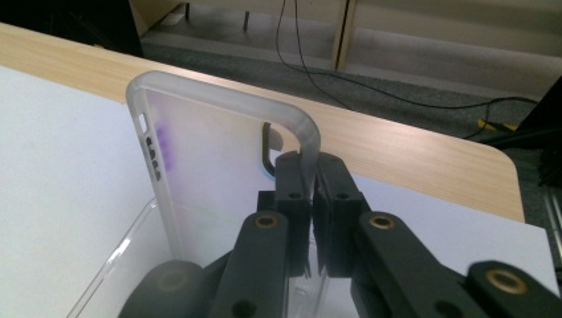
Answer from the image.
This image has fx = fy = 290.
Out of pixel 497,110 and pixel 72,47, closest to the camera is pixel 72,47.
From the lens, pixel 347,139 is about 30.8 cm away.
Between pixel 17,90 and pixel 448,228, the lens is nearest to pixel 448,228.
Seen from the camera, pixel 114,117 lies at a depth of 29.6 cm.
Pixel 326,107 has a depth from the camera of 33.7 cm.
